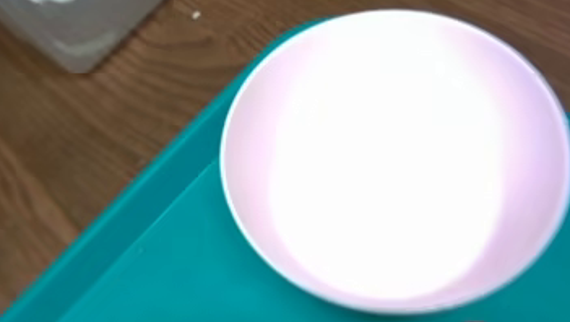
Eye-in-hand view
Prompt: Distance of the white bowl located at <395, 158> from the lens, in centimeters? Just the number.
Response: 22.7

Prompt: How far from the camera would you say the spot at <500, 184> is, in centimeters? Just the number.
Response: 20.4

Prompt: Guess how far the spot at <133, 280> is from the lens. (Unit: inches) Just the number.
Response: 9.2

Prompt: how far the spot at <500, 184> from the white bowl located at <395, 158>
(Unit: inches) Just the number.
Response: 1.6

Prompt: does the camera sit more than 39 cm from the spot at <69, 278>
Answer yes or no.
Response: No

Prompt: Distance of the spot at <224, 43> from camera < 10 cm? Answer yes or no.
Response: No

